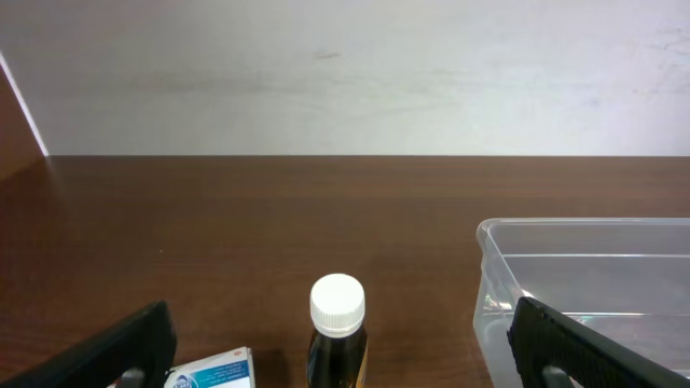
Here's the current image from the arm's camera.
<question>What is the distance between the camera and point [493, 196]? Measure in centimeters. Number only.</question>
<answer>50.2</answer>
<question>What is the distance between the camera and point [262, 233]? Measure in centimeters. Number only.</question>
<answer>42.8</answer>
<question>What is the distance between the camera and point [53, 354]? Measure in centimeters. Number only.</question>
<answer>28.2</answer>
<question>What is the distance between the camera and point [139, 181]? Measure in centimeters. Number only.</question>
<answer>54.7</answer>
